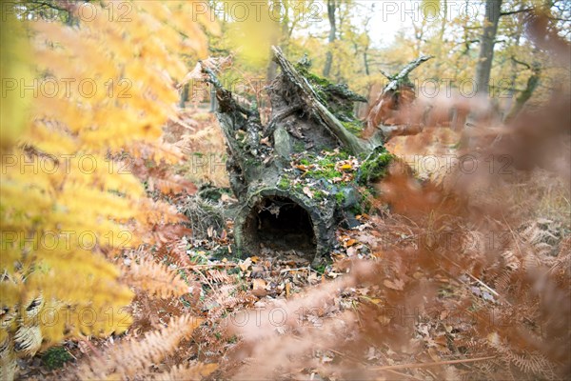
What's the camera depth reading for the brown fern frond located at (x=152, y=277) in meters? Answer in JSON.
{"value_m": 1.82}
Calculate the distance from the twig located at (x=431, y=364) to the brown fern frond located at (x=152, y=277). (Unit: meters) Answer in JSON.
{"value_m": 1.29}
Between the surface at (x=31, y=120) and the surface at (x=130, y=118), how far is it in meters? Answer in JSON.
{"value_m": 0.35}
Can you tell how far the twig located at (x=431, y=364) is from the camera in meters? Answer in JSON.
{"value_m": 1.81}
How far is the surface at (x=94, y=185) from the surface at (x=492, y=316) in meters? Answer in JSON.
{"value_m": 1.76}
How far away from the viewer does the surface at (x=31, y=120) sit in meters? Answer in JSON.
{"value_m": 1.51}
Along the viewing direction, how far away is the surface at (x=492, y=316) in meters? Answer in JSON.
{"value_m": 1.81}
